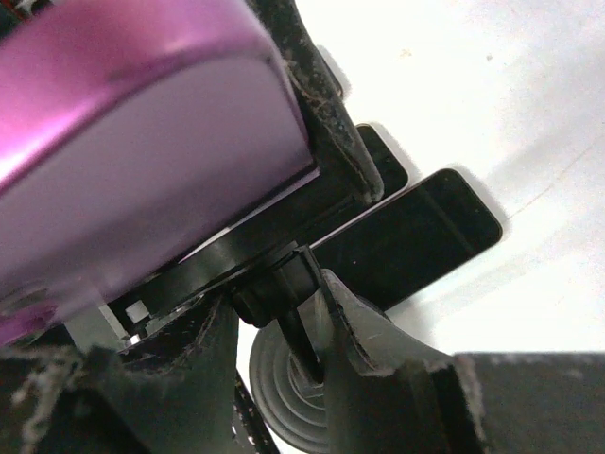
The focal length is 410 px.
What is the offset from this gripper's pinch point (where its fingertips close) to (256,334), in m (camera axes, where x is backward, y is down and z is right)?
(-0.161, 0.064, -0.026)

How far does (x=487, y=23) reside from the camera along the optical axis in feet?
1.21

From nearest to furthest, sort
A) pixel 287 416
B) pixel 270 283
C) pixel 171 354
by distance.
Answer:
1. pixel 171 354
2. pixel 270 283
3. pixel 287 416

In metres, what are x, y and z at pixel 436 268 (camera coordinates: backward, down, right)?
(-0.311, 0.031, 0.100)

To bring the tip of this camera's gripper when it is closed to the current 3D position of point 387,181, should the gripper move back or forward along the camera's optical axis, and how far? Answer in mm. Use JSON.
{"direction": "forward", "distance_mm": 183}

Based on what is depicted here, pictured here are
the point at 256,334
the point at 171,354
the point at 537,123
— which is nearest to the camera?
the point at 171,354

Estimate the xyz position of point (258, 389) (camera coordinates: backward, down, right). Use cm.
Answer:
(-29.5, 11.9, -3.3)

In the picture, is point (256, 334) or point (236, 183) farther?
point (256, 334)

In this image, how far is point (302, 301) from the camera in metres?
0.12

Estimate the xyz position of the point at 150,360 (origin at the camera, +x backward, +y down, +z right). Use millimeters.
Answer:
(-68, 23, -26)

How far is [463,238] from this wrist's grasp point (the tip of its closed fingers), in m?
0.21

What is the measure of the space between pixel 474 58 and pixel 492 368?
387mm

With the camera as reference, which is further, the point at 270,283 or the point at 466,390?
the point at 270,283

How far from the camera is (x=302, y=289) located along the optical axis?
121mm

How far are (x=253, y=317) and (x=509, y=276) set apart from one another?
254 millimetres

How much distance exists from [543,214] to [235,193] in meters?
0.31

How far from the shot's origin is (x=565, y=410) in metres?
0.03

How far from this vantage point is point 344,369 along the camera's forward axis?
78 millimetres

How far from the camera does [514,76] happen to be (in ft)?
1.15

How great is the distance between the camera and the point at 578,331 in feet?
0.97

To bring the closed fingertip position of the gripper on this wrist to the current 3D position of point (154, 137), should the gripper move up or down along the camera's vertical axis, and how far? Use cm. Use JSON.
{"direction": "up", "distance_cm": 2.9}

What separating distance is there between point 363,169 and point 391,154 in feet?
0.87

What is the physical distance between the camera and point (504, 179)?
1.082 feet

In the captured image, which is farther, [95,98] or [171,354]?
[171,354]

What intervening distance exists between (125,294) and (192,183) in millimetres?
56

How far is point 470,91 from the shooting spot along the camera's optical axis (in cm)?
35.3

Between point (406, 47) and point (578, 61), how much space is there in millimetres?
139
